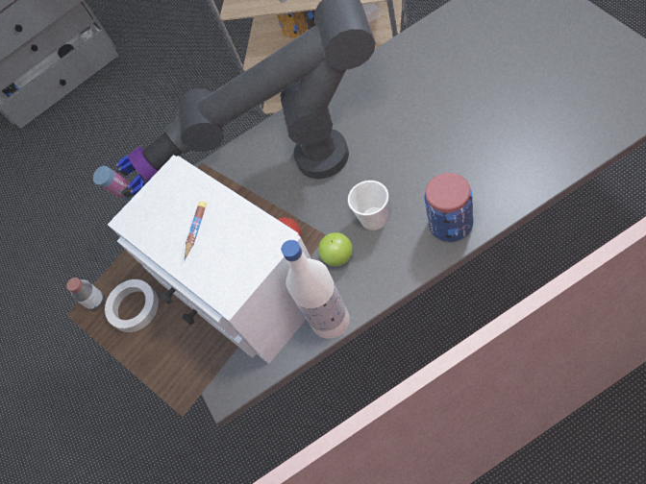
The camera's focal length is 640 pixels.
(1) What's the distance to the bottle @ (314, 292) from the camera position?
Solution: 1.06 m.
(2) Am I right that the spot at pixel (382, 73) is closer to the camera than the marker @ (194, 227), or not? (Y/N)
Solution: N.
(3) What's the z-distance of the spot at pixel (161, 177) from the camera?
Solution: 1.21 m.
